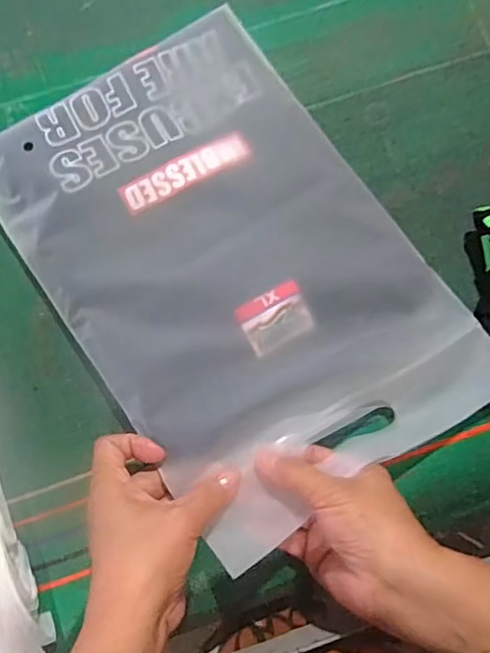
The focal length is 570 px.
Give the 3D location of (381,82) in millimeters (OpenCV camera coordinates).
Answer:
(107, -190, 484)

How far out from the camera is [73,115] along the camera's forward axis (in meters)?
0.442

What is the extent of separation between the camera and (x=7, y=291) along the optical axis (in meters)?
0.420

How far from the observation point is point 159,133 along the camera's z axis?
0.440m

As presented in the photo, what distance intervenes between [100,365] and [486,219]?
0.287m

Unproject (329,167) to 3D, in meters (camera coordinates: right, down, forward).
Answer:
(0.061, -0.114, 0.439)

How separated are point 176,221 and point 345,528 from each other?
0.236 m

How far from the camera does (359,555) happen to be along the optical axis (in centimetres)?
30.6

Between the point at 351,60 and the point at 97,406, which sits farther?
the point at 351,60

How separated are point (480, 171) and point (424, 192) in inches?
1.83

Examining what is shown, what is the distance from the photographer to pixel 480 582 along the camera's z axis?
0.965ft

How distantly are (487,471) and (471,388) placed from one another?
0.060m

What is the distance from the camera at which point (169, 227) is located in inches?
16.20

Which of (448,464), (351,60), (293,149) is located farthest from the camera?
(351,60)

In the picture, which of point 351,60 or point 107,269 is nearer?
point 107,269

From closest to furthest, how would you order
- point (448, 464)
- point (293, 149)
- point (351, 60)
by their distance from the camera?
point (448, 464) < point (293, 149) < point (351, 60)

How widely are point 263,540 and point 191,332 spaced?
14.6 centimetres

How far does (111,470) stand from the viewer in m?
0.335

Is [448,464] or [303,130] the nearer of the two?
[448,464]

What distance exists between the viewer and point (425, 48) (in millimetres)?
495

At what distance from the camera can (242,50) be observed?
0.475m

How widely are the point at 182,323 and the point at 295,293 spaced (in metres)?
0.081

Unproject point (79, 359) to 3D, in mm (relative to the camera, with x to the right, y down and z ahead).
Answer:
(-120, 25, 408)
